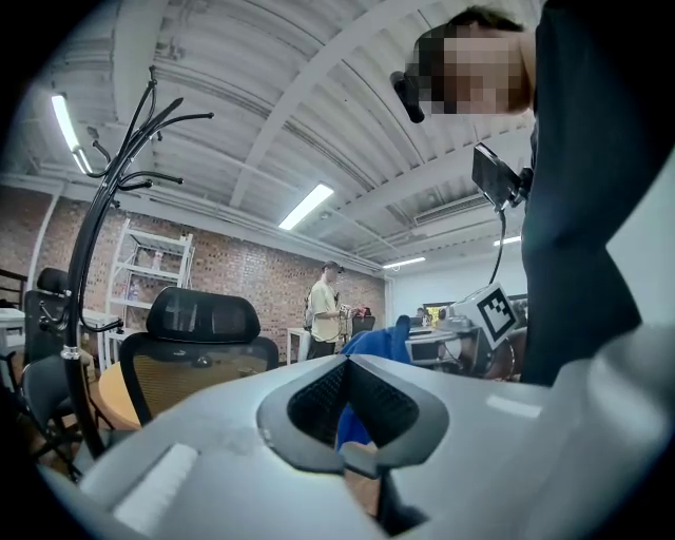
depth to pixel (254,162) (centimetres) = 152.8
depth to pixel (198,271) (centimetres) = 202.4
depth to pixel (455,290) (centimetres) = 394.8
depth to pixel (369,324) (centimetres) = 330.7
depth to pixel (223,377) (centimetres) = 38.4
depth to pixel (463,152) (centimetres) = 144.5
